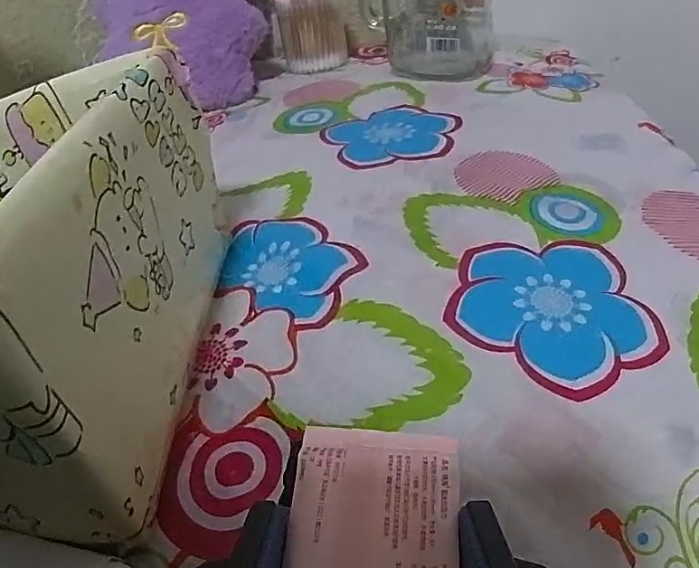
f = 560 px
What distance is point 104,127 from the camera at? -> 13.8 cm.
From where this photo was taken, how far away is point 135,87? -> 16.1 cm.
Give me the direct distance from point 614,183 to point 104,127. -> 23.6 cm.
